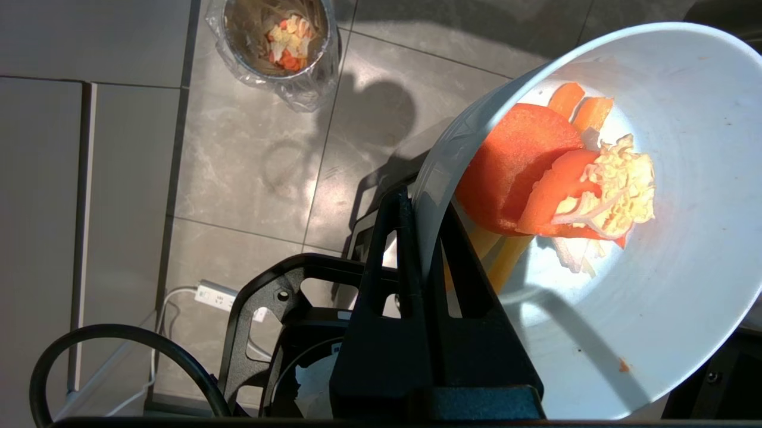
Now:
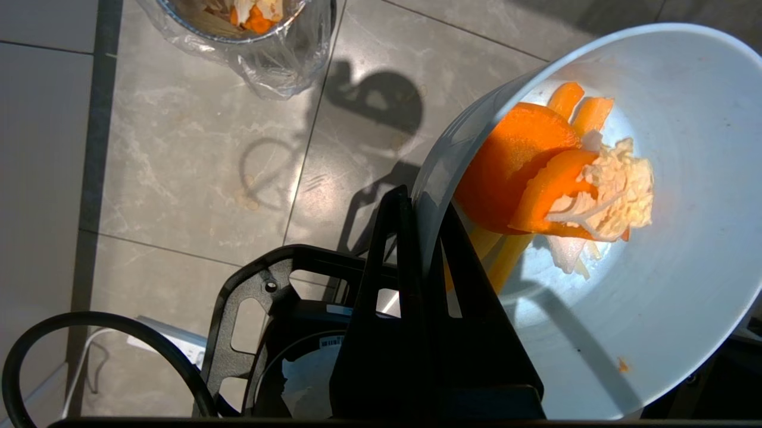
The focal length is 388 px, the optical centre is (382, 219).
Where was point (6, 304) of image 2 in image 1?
[132, 256]
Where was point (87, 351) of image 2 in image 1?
[165, 307]
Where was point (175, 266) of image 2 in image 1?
[229, 240]
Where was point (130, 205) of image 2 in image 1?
[196, 195]
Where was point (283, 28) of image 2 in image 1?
[310, 68]
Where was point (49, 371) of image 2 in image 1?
[146, 314]
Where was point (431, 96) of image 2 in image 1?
[414, 104]
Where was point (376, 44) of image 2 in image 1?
[371, 69]
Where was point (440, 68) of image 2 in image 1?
[420, 83]
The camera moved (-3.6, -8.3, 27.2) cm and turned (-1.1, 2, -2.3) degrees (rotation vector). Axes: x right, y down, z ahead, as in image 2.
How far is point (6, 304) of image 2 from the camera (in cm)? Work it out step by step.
Match in image 1: (132, 256)
Lens distortion: small
Corrected for the turn = (132, 256) rotated by (1.1, -2, 2.3) degrees = (112, 239)
Disparity in x = 112 - 6 = 106 px
Pixels from centre = 112 - 382 = -270 px
Depth = (focal length · move right - pixels from centre · move ahead) / disparity = (388 · (-3.6) - (-270) · 27.2) / 106 = (-1396.8 - (-7344)) / 106 = 5947.2 / 106 = 56.1 cm
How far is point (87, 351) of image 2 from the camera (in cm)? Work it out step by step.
Match in image 1: (165, 307)
Lens distortion: small
Corrected for the turn = (165, 307) rotated by (1.1, -2, 2.3) degrees = (144, 292)
Disparity in y = 292 - 351 = -59 px
Pixels from centre = 292 - 219 = 73 px
Depth = (focal length · move down - pixels from centre · move ahead) / disparity = (388 · (-8.3) - 73 · 27.2) / (-59) = (-3220.4 - 1985.6) / (-59) = -5206 / (-59) = 88.2 cm
